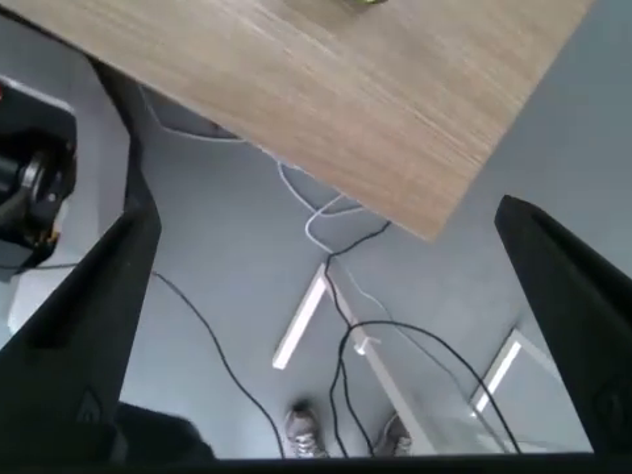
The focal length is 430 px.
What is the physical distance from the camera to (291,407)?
4.197ft

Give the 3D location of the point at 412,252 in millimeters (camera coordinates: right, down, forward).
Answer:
(266, 42, 1208)

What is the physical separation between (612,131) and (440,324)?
0.718 meters

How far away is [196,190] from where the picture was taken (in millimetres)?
1047

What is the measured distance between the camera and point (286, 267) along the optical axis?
115.1cm

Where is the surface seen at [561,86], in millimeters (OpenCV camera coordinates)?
(636, -392, 1146)

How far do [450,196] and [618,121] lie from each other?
116.6 cm

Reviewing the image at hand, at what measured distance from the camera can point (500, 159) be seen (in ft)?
3.858

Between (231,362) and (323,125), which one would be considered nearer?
(323,125)

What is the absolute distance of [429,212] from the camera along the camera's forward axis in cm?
35.1

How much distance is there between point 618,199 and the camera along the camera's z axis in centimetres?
129.8

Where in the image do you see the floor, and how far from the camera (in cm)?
(248, 283), 114.2 cm

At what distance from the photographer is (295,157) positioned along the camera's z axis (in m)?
0.315

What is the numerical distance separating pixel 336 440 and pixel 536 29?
130.2 centimetres

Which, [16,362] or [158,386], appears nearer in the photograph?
[16,362]

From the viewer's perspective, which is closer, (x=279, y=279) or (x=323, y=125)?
(x=323, y=125)

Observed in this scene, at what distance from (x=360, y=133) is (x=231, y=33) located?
0.112m

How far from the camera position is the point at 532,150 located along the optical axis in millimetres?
1185
